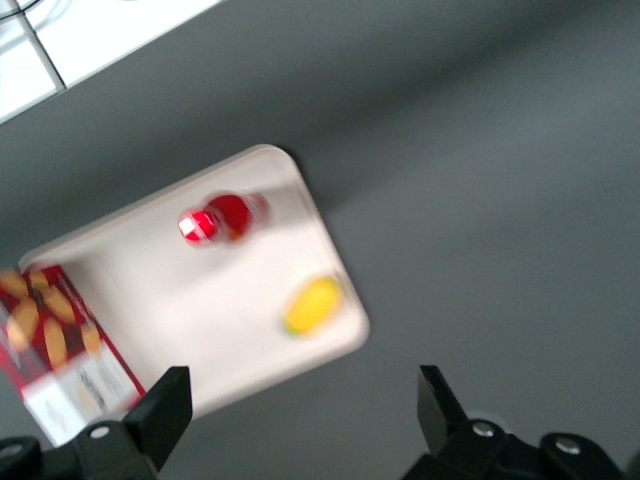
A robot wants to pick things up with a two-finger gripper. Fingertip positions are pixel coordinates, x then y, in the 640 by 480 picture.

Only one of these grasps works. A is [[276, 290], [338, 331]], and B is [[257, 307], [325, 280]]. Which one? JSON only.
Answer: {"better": "A", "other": "finger_hits_object"}

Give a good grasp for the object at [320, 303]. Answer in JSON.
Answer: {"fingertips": [[290, 288], [335, 318]]}

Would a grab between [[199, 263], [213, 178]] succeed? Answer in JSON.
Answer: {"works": true}

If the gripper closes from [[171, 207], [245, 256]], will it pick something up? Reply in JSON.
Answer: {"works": true}

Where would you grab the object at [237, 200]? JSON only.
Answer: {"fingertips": [[193, 197], [240, 246]]}

